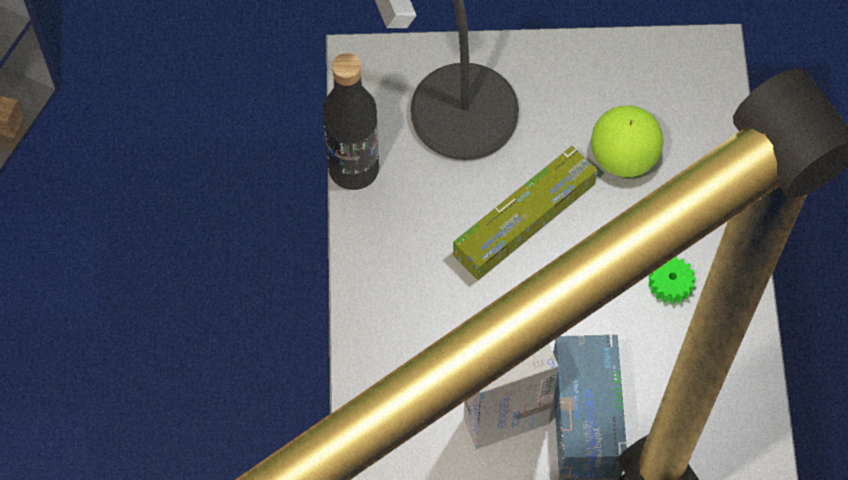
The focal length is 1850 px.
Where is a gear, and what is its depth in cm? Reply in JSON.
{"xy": [672, 281], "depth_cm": 208.6}
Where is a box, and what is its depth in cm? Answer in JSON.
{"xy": [524, 212], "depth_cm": 210.3}
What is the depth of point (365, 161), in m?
2.104
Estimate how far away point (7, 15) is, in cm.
285.0
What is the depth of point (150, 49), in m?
3.091
